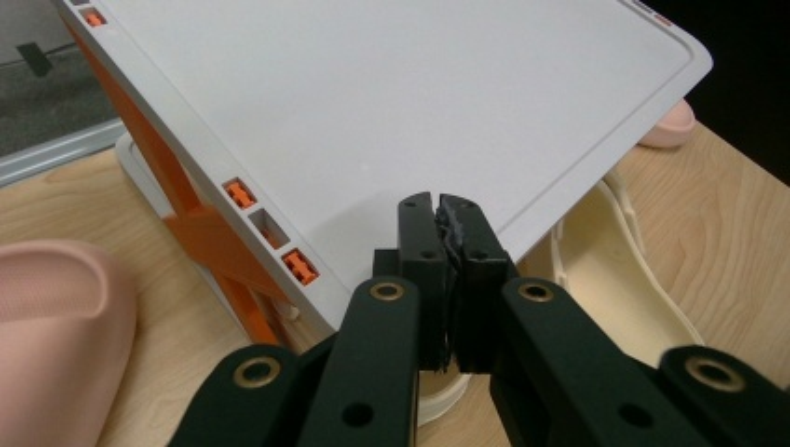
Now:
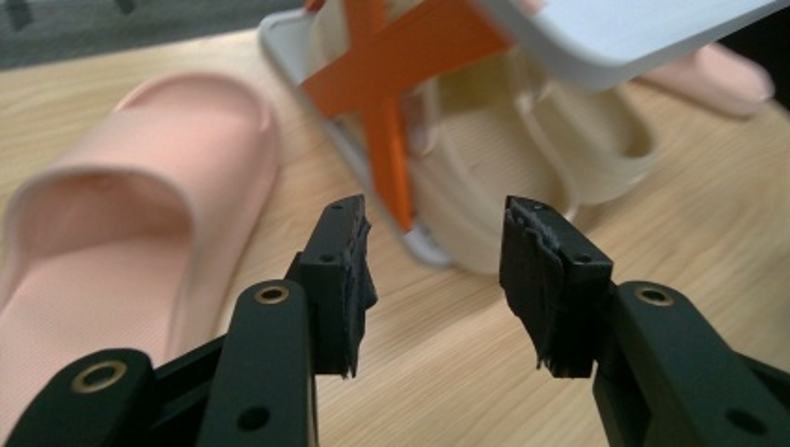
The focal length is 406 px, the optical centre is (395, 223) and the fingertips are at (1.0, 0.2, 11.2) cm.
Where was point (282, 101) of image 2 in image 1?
[147, 239]
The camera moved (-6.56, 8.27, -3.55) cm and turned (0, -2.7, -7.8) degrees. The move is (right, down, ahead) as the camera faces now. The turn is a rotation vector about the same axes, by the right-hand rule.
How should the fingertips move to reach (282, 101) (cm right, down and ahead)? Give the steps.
Match in image 1: (147, 239)
Lens distortion: small
Without the rotation = (147, 239) rotated by (0, 2.7, 7.8) degrees = (173, 207)
Disparity in x = 173 - 282 = -109 px
Pixels from centre = 173 - 395 = -222 px
Depth = (focal length * move right - pixels from centre * move ahead) / disparity = (406 * (-6.56) - (-222) * (-3.55)) / (-109) = (-2663.36 - 788.1) / (-109) = -3451.46 / (-109) = 31.7 cm
Right of the camera = (x - centre x) * depth / focal length = (282 - 395) * 31.7 / 406 = -8.8 cm
Down from the camera = (y - centre y) * depth / focal length = (101 - 223) * 31.7 / 406 = -9.5 cm
From the fingertips = (right, down, depth) - fingertips = (-8.8, -9.5, 31.7) - (1.0, 0.2, 11.2) = (-9.8, -9.7, 20.5) cm
Is that point where the fingertips would close? no
